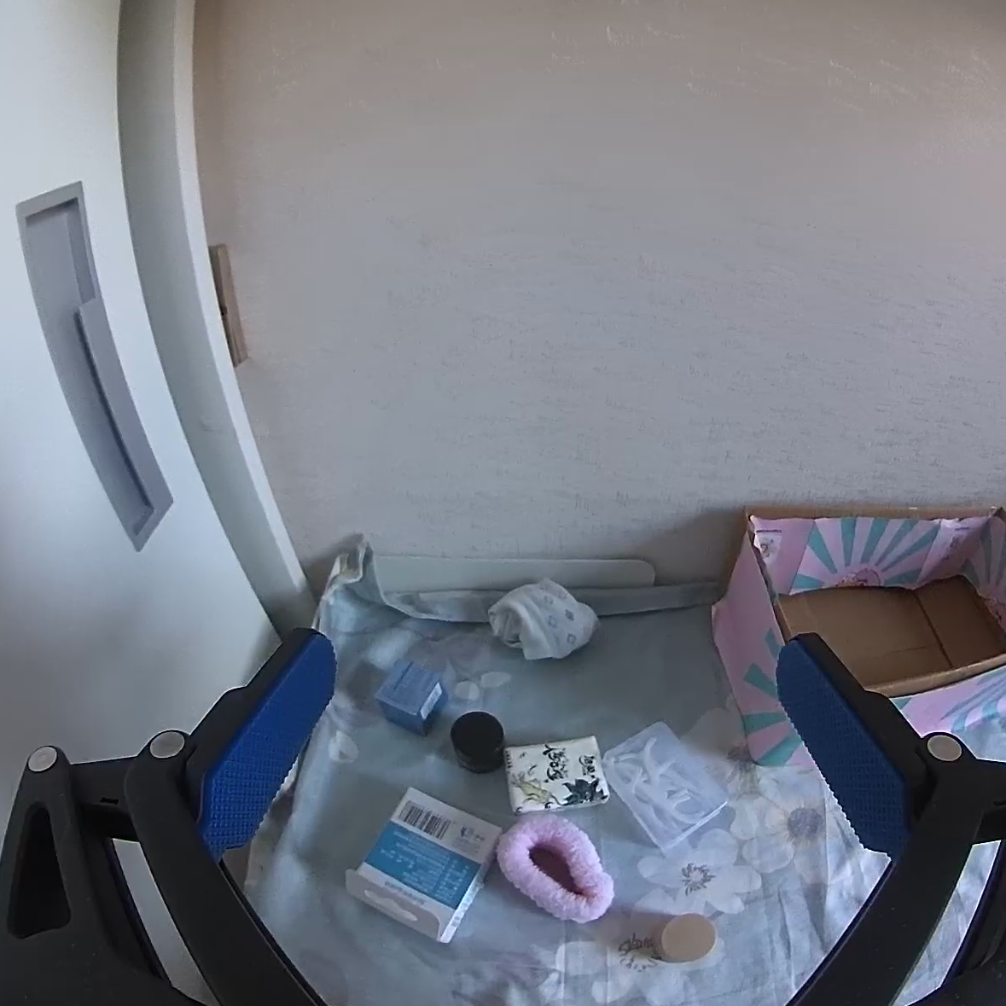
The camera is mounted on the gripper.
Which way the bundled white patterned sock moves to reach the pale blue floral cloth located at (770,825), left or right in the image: right.
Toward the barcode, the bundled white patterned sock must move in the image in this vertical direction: down.
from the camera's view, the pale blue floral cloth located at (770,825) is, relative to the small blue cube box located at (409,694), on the right.
